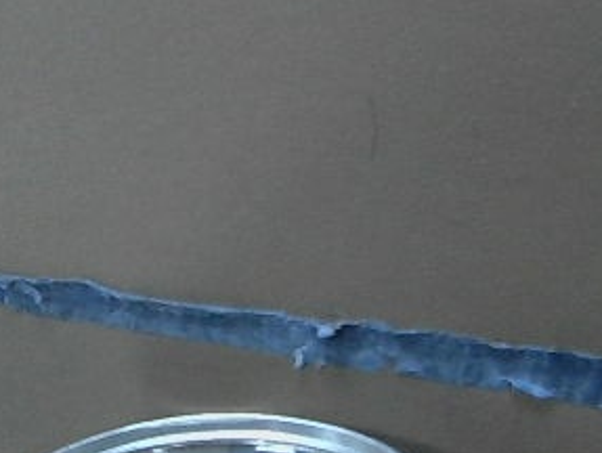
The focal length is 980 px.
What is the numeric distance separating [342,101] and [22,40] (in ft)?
0.206

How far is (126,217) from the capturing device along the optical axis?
189 mm

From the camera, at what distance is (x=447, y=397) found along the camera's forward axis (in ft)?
0.634

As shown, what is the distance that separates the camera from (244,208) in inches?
7.41

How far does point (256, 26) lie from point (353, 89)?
0.85 inches

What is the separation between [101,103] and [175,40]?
19 mm

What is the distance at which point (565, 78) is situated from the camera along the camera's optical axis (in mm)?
181

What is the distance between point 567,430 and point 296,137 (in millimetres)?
76

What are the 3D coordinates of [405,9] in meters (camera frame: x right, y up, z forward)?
(0.019, 0.040, 0.180)

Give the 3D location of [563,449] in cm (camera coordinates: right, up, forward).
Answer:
(4.9, -4.2, 19.4)

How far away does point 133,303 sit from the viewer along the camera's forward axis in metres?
0.193

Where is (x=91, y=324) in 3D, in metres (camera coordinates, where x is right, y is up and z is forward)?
(-0.042, -0.020, 0.194)

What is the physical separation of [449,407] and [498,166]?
0.156 ft

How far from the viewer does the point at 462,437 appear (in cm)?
19.5

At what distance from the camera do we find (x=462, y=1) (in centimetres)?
17.9

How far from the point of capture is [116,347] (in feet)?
0.638

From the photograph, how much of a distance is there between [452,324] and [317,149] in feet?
0.137

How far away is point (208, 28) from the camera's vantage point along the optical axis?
18.2cm
